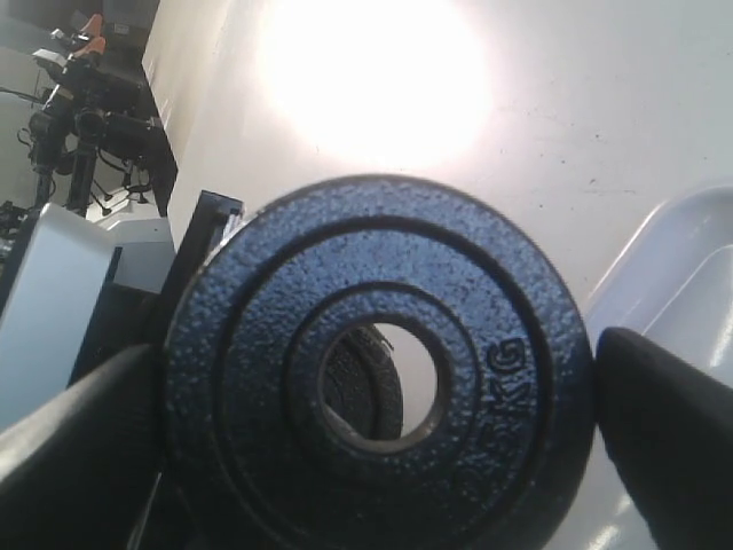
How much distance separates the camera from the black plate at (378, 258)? Looks like 9.4 cm.
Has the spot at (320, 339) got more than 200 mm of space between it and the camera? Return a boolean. False
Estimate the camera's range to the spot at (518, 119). 26.8 cm or so.
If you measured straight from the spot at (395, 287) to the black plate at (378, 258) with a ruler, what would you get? approx 0.6 cm
